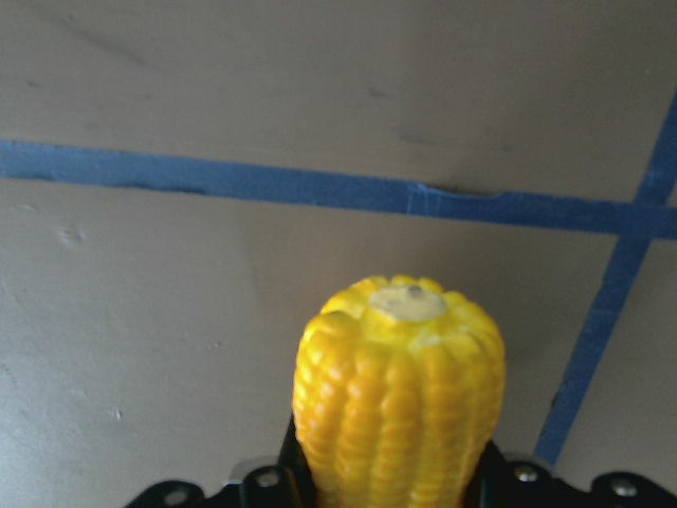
Depth-wise, pixel (437, 72) or pixel (128, 364): which comes first? pixel (437, 72)
At what distance from the camera does pixel (548, 321) appear, in cm? Just the number. 15.0
If I'm looking through this camera, how far away is pixel (53, 481), in cm? Just the number. 17.7
How far into the scene is pixel (165, 320), counting from the camera, in cm? Just the number. 14.7
Is pixel (506, 477) nearer to the point the photo was taken from than pixel (580, 469)? Write 1 for yes and 0 for no. 1
